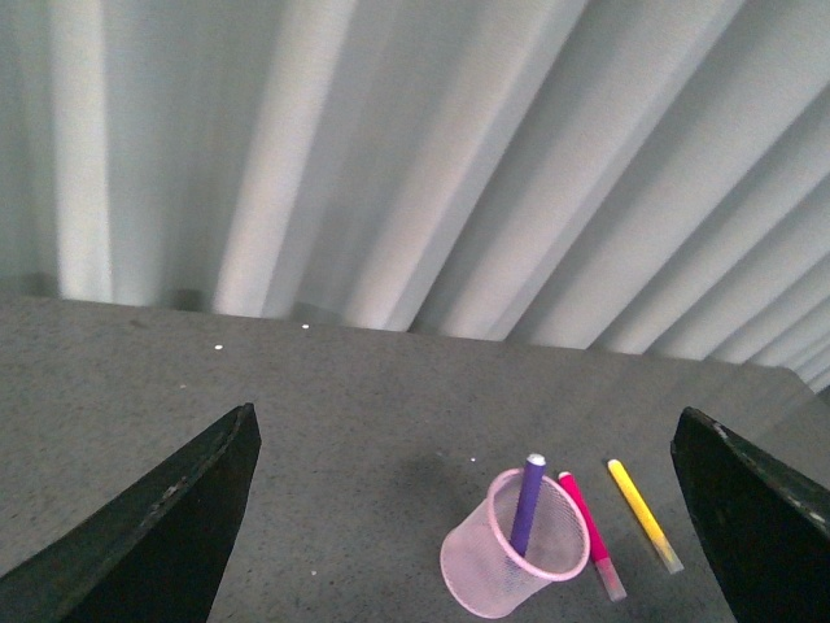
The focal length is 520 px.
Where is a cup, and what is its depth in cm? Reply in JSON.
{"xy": [488, 576], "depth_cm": 40.1}
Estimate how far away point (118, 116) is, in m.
0.391
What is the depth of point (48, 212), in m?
0.470
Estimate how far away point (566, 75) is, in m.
0.515
